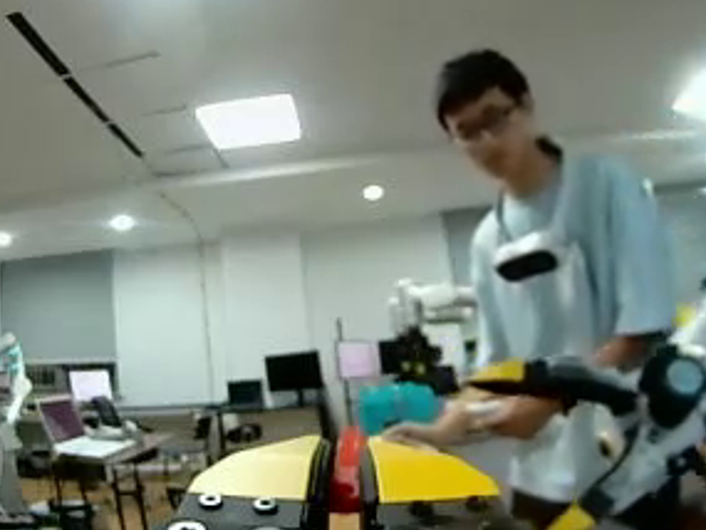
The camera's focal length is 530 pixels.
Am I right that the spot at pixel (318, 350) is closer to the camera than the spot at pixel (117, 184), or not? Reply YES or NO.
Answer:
NO
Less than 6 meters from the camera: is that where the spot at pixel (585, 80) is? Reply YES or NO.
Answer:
YES
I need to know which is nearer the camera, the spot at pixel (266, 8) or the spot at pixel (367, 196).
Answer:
the spot at pixel (266, 8)
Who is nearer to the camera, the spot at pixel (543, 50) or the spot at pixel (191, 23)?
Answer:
the spot at pixel (191, 23)
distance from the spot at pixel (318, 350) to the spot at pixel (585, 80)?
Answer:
3.12 meters
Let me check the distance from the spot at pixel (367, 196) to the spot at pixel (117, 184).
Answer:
2.13 meters
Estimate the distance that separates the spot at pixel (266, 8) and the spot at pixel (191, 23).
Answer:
0.36 meters
